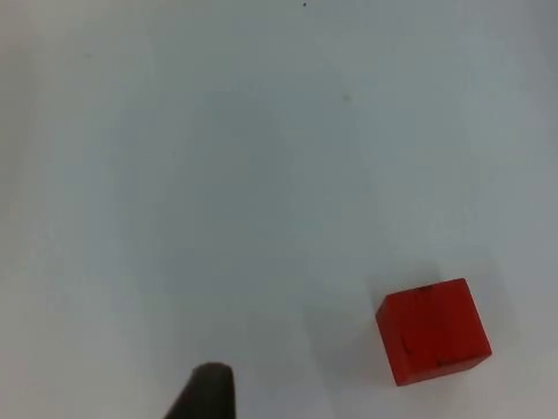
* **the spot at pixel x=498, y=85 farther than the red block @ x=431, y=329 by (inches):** 5.0
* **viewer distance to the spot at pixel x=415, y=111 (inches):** 21.0
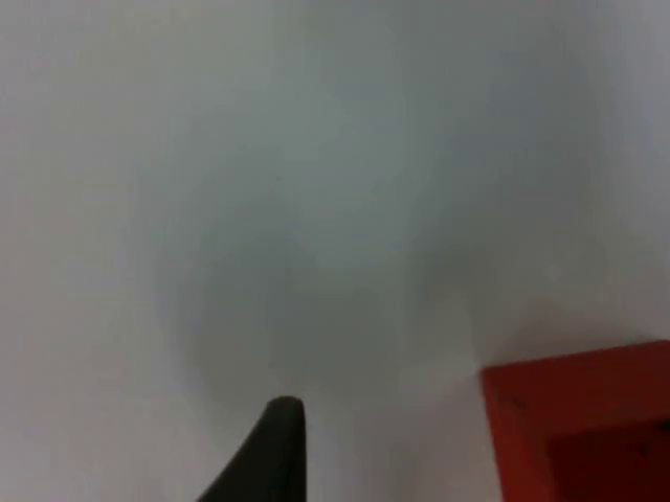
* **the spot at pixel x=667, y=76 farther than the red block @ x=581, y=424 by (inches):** 1.6
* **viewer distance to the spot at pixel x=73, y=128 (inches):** 6.3
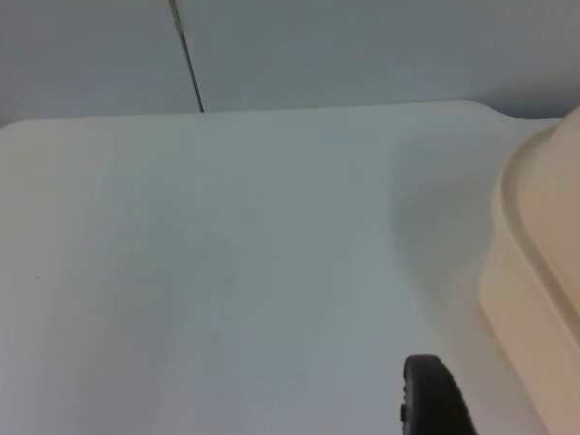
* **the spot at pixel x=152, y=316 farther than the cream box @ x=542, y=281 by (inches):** 5.6
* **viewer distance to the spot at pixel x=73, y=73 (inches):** 22.3
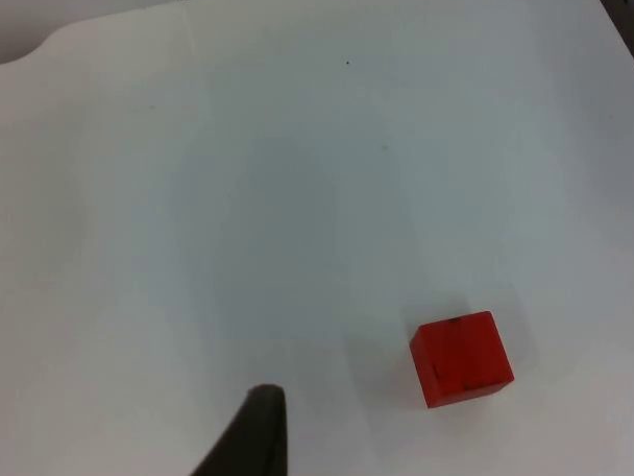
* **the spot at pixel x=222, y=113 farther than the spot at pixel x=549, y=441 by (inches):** 4.6
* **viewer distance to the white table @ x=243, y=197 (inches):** 20.4
